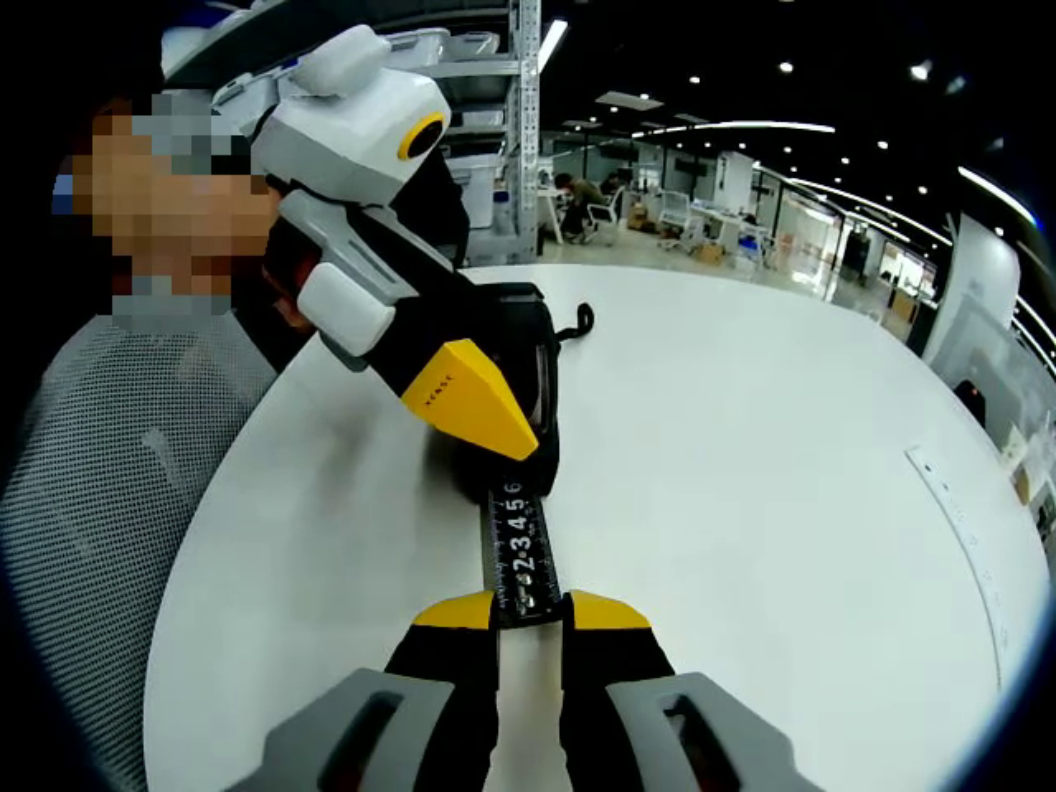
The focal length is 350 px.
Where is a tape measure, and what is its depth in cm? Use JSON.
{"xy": [522, 570], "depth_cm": 11.5}
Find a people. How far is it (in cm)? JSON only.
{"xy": [584, 193], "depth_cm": 311.6}
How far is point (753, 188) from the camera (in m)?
3.710
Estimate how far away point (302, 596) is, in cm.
11.2
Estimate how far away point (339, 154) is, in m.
0.081
